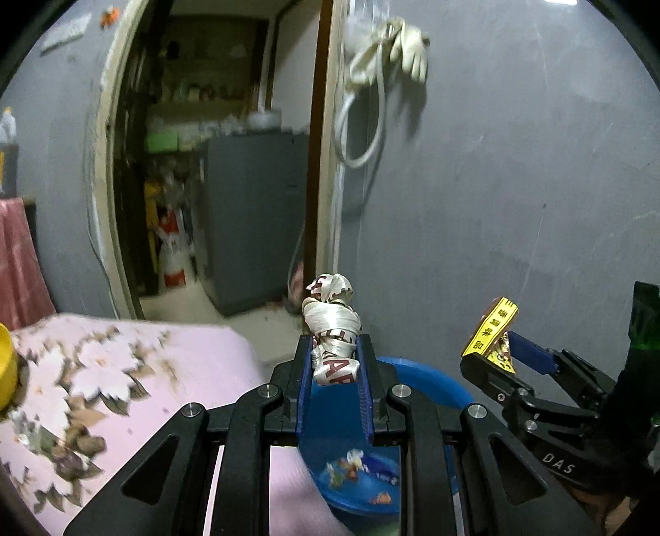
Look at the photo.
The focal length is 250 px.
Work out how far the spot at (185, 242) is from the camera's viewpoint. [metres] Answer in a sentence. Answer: The camera depth at the spot at (185, 242) is 1.4 m.
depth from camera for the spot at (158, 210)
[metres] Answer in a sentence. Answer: The depth of the spot at (158, 210) is 1.2 m.
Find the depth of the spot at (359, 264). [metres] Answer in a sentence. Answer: The camera depth at the spot at (359, 264) is 1.0 m.
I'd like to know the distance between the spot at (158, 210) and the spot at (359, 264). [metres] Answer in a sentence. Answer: Going straight from the spot at (158, 210) to the spot at (359, 264) covers 1.2 m.
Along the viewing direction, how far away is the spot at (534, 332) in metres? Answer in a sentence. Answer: Seen from the camera, the spot at (534, 332) lies at a depth of 0.4 m.
